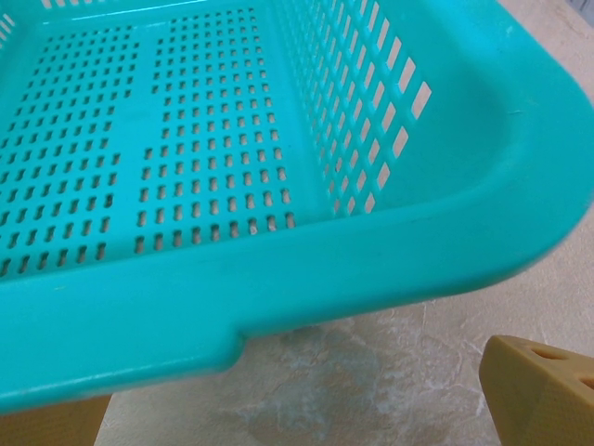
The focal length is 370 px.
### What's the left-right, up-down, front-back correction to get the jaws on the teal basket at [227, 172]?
1.5 inches left, then 0.3 inches up, then 4.5 inches forward

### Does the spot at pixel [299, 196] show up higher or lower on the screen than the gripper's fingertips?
higher

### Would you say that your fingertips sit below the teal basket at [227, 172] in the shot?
yes

